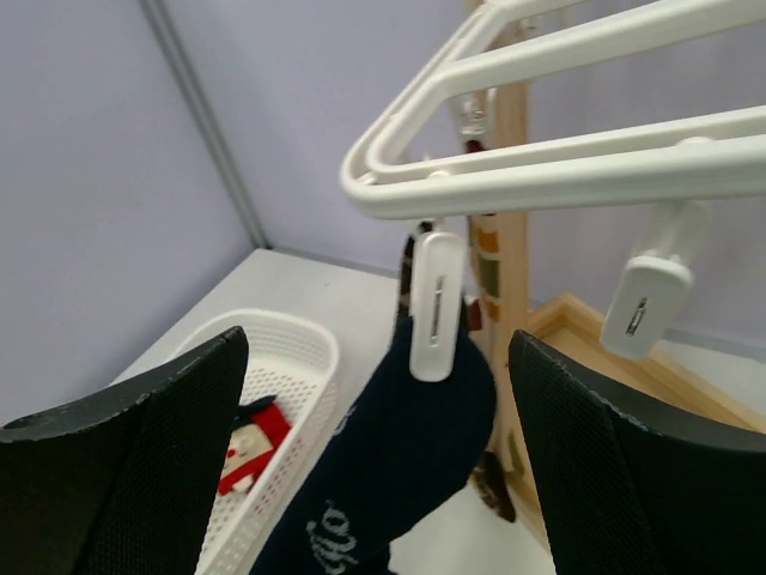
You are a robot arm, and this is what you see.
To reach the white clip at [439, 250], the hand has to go right.
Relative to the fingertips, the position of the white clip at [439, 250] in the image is higher.
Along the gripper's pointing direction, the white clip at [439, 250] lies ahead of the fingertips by 0.7 in.
